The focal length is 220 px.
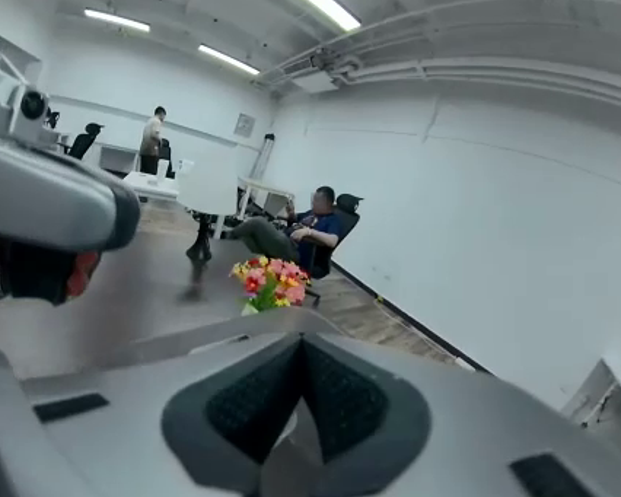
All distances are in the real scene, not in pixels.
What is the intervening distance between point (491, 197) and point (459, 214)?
37.2 centimetres

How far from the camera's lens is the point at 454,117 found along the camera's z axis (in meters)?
2.015

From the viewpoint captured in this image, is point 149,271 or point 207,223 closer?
point 149,271

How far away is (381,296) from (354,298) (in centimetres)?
37.8

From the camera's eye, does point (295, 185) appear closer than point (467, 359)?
No

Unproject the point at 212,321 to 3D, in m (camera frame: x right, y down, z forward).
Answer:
(-0.245, 0.187, 0.515)

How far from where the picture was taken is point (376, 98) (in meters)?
2.824

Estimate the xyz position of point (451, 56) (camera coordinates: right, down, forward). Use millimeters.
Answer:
(1722, -2243, 1775)

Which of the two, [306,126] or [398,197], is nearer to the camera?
[398,197]

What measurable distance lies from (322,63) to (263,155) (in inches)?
111.94

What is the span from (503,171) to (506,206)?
0.355 meters

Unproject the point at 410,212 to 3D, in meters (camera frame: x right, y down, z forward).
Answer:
(1.187, -0.416, 2.452)

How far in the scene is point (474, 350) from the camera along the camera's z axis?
1847 millimetres

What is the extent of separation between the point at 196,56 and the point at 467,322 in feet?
21.589

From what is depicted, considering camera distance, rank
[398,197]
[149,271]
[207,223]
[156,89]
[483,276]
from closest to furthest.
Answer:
[149,271], [207,223], [483,276], [398,197], [156,89]

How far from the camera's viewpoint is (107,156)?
10.645ft

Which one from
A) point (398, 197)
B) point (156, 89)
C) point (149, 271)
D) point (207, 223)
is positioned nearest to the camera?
point (149, 271)

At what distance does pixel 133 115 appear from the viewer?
3346mm

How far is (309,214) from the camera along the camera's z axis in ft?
6.747

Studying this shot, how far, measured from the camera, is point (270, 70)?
3373 mm

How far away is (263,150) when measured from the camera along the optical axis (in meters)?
5.194

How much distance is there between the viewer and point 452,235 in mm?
2087

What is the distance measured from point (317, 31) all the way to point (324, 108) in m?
1.453
